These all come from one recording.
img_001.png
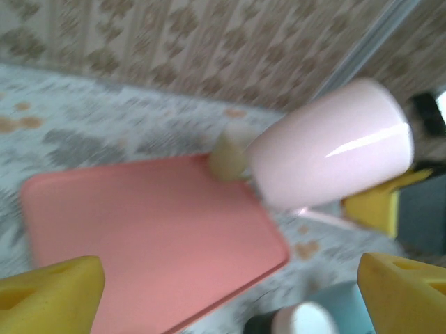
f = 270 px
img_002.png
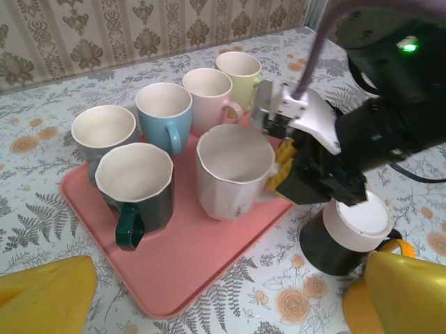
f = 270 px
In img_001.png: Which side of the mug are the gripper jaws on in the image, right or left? left
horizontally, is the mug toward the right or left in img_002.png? left
